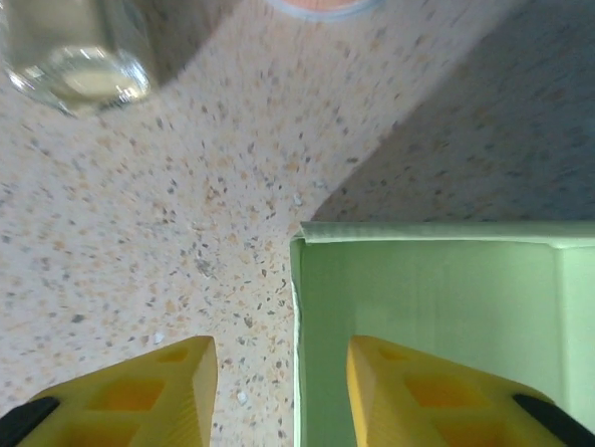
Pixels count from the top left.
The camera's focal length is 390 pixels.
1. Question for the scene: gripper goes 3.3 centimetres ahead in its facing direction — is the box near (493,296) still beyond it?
Yes.
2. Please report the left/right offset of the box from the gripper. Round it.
Right 8 centimetres.
